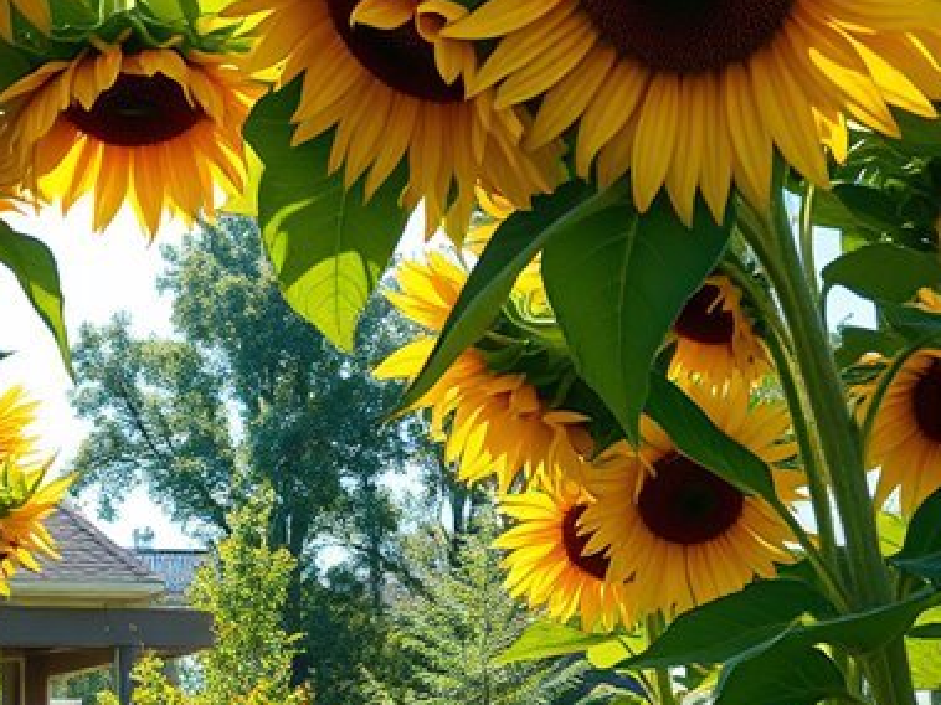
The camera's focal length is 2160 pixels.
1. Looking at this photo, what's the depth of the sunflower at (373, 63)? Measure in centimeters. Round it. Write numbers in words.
one hundred fifty-five centimetres
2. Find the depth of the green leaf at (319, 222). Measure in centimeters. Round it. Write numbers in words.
one hundred fifty-six centimetres
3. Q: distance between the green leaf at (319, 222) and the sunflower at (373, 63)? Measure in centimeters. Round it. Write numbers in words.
twelve centimetres
